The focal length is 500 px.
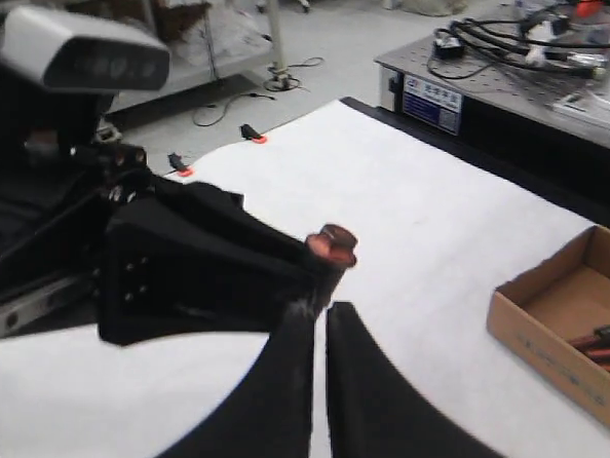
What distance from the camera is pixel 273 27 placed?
244.5 centimetres

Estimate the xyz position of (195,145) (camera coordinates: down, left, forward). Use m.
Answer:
(-0.363, 0.473, 2.184)

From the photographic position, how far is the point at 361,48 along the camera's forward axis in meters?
2.863

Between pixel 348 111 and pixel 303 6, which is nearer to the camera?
pixel 348 111

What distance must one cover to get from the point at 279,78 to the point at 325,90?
0.258 meters

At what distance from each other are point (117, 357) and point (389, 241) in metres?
0.302

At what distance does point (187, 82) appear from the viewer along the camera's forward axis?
231.1cm

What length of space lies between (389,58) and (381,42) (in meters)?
2.259

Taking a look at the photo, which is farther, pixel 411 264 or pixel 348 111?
pixel 348 111

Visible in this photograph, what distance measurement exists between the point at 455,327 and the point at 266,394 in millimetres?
422

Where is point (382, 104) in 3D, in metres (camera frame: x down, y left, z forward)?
(-0.221, -0.137, 0.878)

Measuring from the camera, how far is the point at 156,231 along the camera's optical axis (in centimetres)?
18.0

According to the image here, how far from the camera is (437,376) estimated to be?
0.434 meters

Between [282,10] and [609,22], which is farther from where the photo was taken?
[282,10]

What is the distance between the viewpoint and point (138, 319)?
0.194 meters

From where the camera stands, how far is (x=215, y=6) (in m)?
2.531

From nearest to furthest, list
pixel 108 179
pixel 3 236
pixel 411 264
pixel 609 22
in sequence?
pixel 3 236 < pixel 108 179 < pixel 411 264 < pixel 609 22

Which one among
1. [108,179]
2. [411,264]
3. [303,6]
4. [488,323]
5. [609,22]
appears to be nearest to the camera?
[108,179]

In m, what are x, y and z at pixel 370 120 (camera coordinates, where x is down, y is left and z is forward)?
(-0.171, -0.103, 0.783)

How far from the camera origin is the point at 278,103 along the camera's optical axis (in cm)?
242.9

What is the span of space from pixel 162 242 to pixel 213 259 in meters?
0.019

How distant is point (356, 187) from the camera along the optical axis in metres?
0.652

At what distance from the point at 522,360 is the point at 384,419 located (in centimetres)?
41.1
